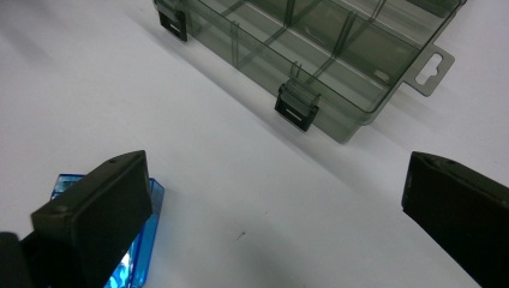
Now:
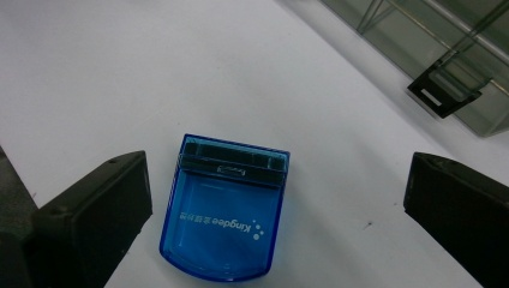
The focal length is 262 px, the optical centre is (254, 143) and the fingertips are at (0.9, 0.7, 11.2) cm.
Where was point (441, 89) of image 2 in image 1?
[291, 107]
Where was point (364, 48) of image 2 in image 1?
[241, 80]
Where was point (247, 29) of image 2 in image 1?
[139, 75]
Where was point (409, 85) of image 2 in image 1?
[275, 106]
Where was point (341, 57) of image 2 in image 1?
[222, 89]
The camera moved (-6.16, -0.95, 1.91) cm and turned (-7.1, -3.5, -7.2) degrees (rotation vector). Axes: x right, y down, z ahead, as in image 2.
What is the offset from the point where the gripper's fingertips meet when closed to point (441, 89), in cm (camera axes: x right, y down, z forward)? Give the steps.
Match in image 1: (291, 107)
Lens distortion: small
With the camera's turn undone = (291, 107) rotated by (7.1, 3.5, 7.2) degrees = (315, 79)
Shift in x = 315 - 441 = -126 px
Pixels from centre = 315 - 254 = 61 px
Depth = (focal length * move right - pixels from centre * move ahead) / shift = (262 * (-6.16) - 61 * 1.91) / (-126) = (-1613.92 - 116.51) / (-126) = -1730.43 / (-126) = 13.7 cm
Right of the camera = (x - centre x) * depth / focal length = (441 - 254) * 13.7 / 262 = 9.8 cm
Down from the camera = (y - centre y) * depth / focal length = (89 - 143) * 13.7 / 262 = -2.8 cm
Offset = (right, down, depth) - fingertips = (9.8, -2.8, 13.7) - (0.9, 0.7, 11.2) = (8.9, -3.5, 2.5) cm
Would closing now pinch that exact spot? no
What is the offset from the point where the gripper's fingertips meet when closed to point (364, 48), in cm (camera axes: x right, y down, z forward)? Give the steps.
Match in image 1: (241, 80)
Lens distortion: small
With the camera's turn undone = (241, 80) rotated by (7.1, 3.5, 7.2) degrees = (267, 44)
Shift in x = 267 - 364 = -97 px
Pixels from centre = 267 - 254 = 13 px
Depth = (focal length * move right - pixels from centre * move ahead) / shift = (262 * (-6.16) - 13 * 1.91) / (-97) = (-1613.92 - 24.83) / (-97) = -1638.75 / (-97) = 16.9 cm
Right of the camera = (x - centre x) * depth / focal length = (364 - 254) * 16.9 / 262 = 7.1 cm
Down from the camera = (y - centre y) * depth / focal length = (48 - 143) * 16.9 / 262 = -6.1 cm
Offset = (right, down, depth) - fingertips = (7.1, -6.1, 16.9) - (0.9, 0.7, 11.2) = (6.2, -6.8, 5.7) cm
Would closing now pinch that exact spot? no
